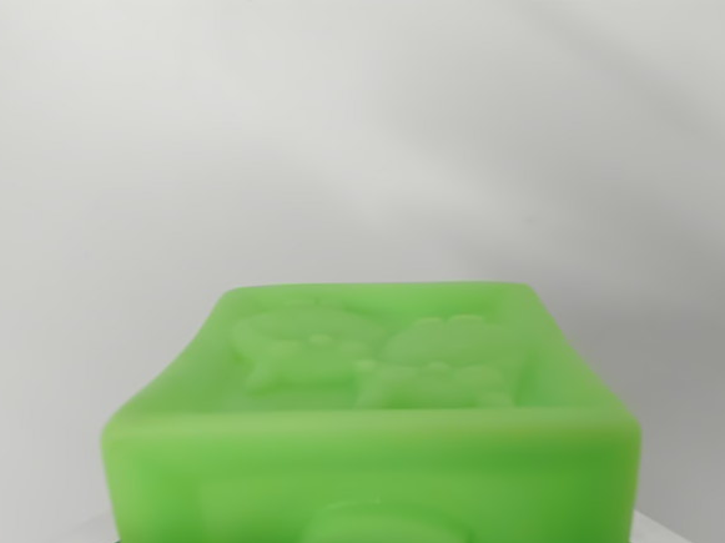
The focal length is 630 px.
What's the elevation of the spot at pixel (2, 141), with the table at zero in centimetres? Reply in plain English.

Its height is 0.0 centimetres.

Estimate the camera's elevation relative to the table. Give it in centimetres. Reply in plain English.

It's 24.1 centimetres up.

